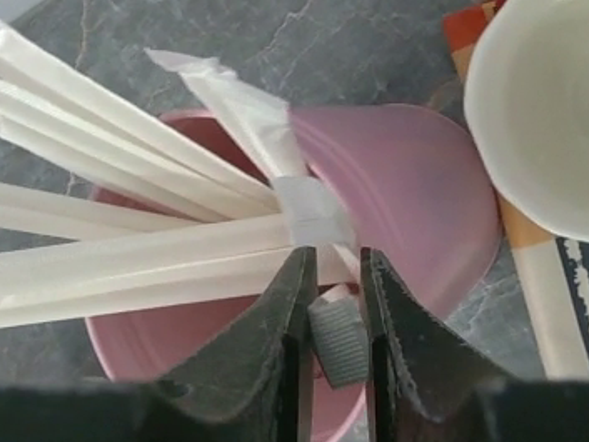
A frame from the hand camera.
Operator: At what distance from the camera does the spot at column 84, row 125 appear?
[1] 11.1 centimeters [2] 16.5 centimeters
Robot: [2]
Operator: Let me know the depth of the spot at column 249, row 371.
[1] 8.3 centimeters [2] 4.2 centimeters [3] 2.1 centimeters [4] 16.5 centimeters
Robot: [1]
Operator: Report the depth value at the spot at column 306, row 172.
[1] 7.7 centimeters [2] 15.6 centimeters
Robot: [2]
Operator: What depth would a depth sensor at the camera report for the spot at column 246, row 251?
[1] 30.0 centimeters [2] 20.0 centimeters
Robot: [2]
Operator: Straight-line distance, the spot at column 306, row 172 to the spot at column 249, row 371?
[1] 3.9 centimeters [2] 1.9 centimeters [3] 0.9 centimeters [4] 7.9 centimeters
Robot: [4]
Operator: Which one's nearer, the spot at column 186, row 154 or the spot at column 97, row 372?
[1] the spot at column 186, row 154 [2] the spot at column 97, row 372
Robot: [1]
